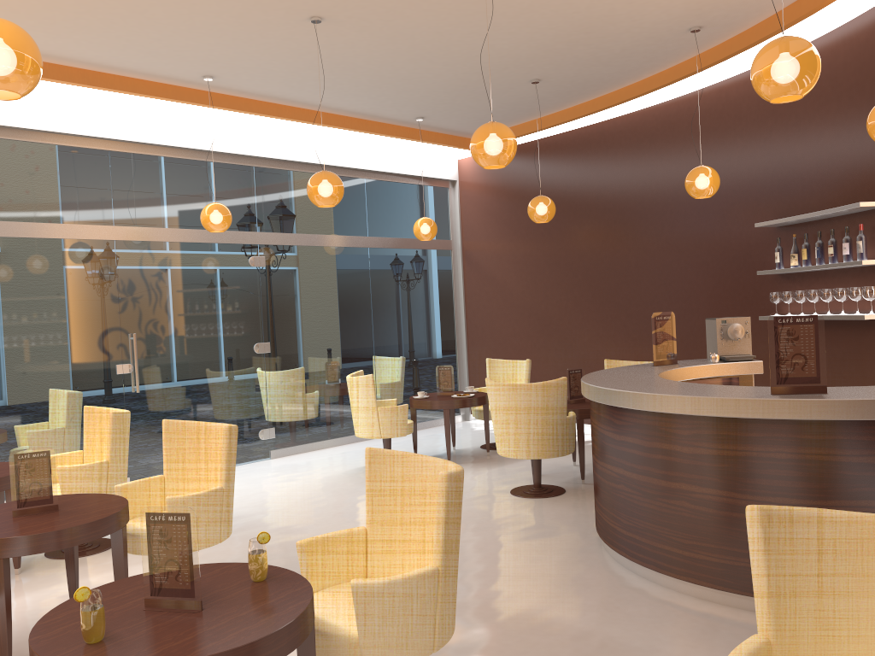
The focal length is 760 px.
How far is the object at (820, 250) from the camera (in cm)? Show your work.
Endpoints: (818, 231), (820, 265)
Actual span ≈ 29.6 cm
Apparent span = √((820 − 818)² + (265 − 231)²) = 34 px
Distance from the camera = focal length × actual span / apparent span = 760 × 29.6 / 34 = 661.6 cm
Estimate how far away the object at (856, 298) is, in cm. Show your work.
Endpoints: (855, 286), (856, 314)
Actual span ≈ 22.4 cm
Apparent span = √((856 − 855)² + (314 − 286)²) = 28 px
Distance from the camera = focal length × actual span / apparent span = 760 × 22.4 / 28 = 608.0 cm
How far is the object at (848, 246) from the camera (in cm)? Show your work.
Endpoints: (846, 226), (847, 262)
Actual span ≈ 29.4 cm
Apparent span = √((847 − 846)² + (262 − 226)²) = 36 px
Distance from the camera = focal length × actual span / apparent span = 760 × 29.4 / 36 = 620.7 cm
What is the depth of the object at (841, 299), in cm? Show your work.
Endpoints: (839, 287), (842, 315)
Actual span ≈ 22.9 cm
Apparent span = √((842 − 839)² + (315 − 287)²) = 28 px
Distance from the camera = focal length × actual span / apparent span = 760 × 22.9 / 28 = 621.6 cm
